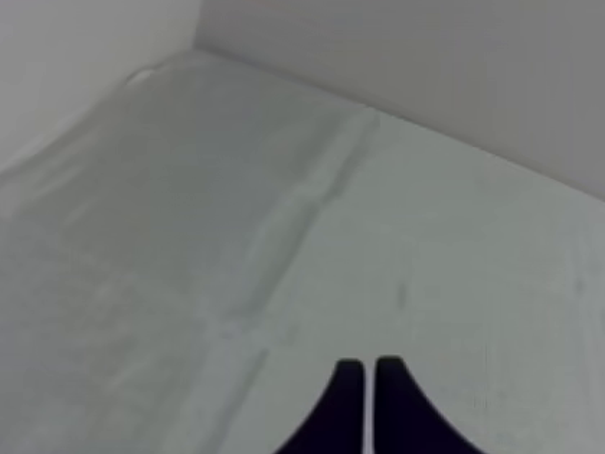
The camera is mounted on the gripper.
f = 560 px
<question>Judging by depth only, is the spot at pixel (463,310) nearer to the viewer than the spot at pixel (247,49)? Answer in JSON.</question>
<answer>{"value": true}</answer>
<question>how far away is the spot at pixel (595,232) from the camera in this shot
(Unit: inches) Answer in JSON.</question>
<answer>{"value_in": 20.7}</answer>
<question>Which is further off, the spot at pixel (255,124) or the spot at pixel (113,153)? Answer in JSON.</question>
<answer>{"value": "spot at pixel (255,124)"}</answer>
